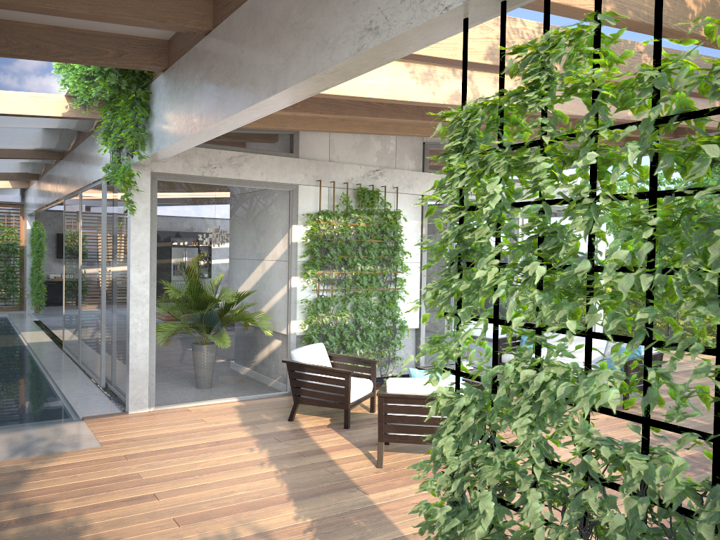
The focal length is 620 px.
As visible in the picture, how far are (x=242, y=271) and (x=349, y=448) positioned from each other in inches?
108

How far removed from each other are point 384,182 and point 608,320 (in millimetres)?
6824

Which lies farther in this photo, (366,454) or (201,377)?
(201,377)

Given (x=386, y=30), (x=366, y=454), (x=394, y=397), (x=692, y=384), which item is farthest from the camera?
(x=692, y=384)

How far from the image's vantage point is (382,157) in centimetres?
854

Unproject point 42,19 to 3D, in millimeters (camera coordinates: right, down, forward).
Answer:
(-2513, -1984, 4935)

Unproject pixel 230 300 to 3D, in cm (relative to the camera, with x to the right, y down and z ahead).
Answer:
(-155, 36, 744)

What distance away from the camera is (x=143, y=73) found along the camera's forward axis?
624cm

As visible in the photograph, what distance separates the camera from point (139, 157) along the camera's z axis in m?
5.98

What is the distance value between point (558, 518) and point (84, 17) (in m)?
4.70

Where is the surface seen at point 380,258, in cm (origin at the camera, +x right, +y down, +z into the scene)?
(28, -16, 840)

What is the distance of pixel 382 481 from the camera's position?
4905mm

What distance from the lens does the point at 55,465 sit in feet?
16.8

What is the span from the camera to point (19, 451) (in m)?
5.50

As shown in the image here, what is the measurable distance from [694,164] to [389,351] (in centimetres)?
709

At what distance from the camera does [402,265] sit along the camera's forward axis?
8.55m

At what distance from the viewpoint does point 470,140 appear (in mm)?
2384

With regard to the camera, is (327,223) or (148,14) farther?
(327,223)

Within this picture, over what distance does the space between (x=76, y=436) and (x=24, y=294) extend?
13941 millimetres

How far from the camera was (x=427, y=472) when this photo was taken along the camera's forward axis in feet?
8.17

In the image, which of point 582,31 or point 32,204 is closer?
point 582,31

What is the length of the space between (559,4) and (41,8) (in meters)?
3.22

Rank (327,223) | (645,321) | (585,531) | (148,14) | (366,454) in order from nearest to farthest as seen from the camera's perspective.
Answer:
(645,321) → (585,531) → (148,14) → (366,454) → (327,223)
